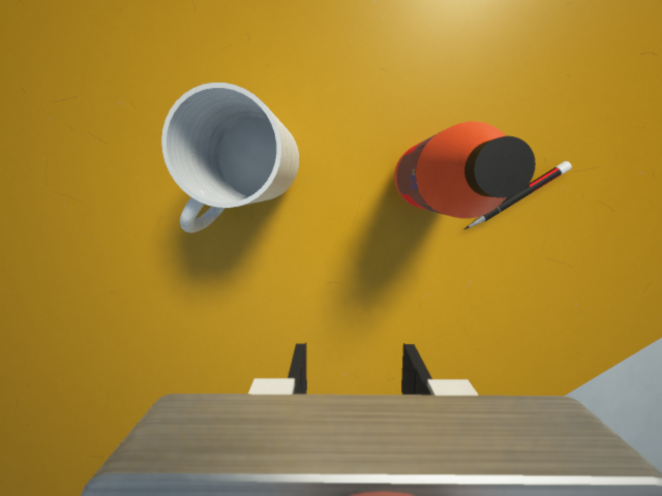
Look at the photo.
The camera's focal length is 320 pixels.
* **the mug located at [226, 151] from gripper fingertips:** 238 mm
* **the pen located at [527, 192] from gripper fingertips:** 250 mm
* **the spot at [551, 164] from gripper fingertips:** 281 mm
